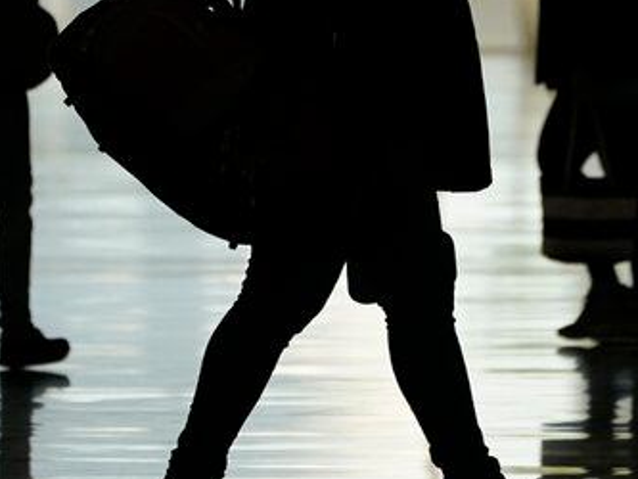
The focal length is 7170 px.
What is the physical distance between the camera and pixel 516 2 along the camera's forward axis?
50637 millimetres

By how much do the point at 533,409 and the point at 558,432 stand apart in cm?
70

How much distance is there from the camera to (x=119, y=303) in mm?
19411

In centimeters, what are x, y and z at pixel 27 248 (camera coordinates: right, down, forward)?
(-66, 2, 1632)

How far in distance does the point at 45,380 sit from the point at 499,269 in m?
5.33

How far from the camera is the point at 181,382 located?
16.0 meters

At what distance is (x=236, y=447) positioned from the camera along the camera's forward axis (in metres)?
13.9

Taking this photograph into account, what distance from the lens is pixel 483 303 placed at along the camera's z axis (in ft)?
63.1

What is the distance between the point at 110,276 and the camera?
20.9m

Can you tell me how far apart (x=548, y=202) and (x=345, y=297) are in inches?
91.3

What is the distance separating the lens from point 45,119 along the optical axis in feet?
122

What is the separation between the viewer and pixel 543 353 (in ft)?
55.8

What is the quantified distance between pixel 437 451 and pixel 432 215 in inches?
17.1

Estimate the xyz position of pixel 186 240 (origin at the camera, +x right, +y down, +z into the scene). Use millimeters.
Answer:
(-429, 3, 23268)

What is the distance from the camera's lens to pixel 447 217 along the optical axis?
24.8m

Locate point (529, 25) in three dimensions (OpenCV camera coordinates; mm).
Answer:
(1410, -1429, 47953)
